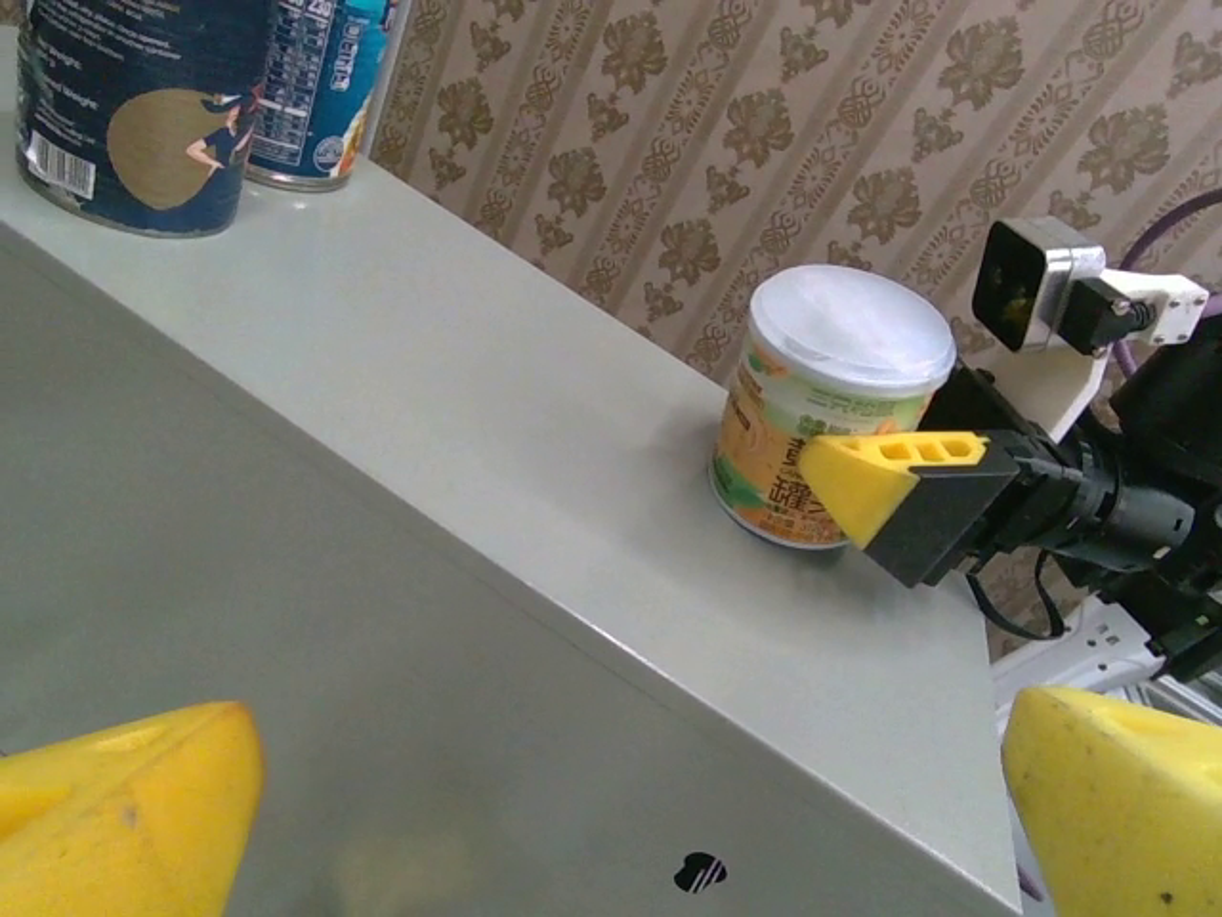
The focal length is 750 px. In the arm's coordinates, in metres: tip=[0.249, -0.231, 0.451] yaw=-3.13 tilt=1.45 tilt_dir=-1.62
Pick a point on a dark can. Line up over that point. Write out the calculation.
Dark can: pixel (138, 90)
Going straight down, the gripper lands: below the image
Error right in the image ≈ -0.164 m
Error up in the image ≈ 0.210 m
Image right, in the arm's axes = (cos(yaw), sin(yaw)) = (cos(-3.13), sin(-3.13)) = (-1.000, -0.012)
Image up, in the arm's axes = (-sin(yaw), cos(yaw)) = (0.012, -1.000)
Move = error right × image right + error up × image up = -0.164 × (-1.000, -0.012) + 0.210 × (0.012, -1.000) = (0.167, -0.208) m
Target = tip + move = (0.249, -0.231) + (0.167, -0.208) = (0.416, -0.439) m
Length of the move = √(0.167² + (-0.208)²) = 0.267 m
Lined up before the move (within 0.02 m)? 0.267 ≥ 0.02, so no
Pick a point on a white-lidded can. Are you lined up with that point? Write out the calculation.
White-lidded can: pixel (846, 352)
Going straight down, the gripper lands: below the image
Error right in the image ≈ 0.083 m
Error up in the image ≈ 0.173 m
Image right, in the arm's axes = (cos(yaw), sin(yaw)) = (cos(-3.13), sin(-3.13)) = (-1.000, -0.012)
Image up, in the arm's axes = (-sin(yaw), cos(yaw)) = (0.012, -1.000)
Move = error right × image right + error up × image up = 0.083 × (-1.000, -0.012) + 0.173 × (0.012, -1.000) = (-0.081, -0.174) m
Target = tip + move = (0.249, -0.231) + (-0.081, -0.174) = (0.168, -0.405) m
Length of the move = √((-0.081)² + (-0.174)²) = 0.192 m
Lined up (within 0.02 m)? 0.192 ≥ 0.02, so no
